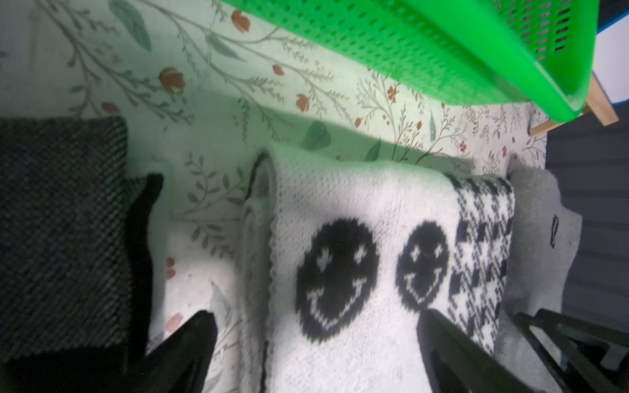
- How big is the sideways gap from the hand to the bright green basket at 475,52, and which way (centimetres)?
- 7.0cm right
- Is the grey cloth at 66,268 left or right of the gripper, and by how much (centimetres)?
- 8.6cm left
- How far is the bright green basket at 475,52 from where the picture was taken (centimetres)?
- 9.6cm
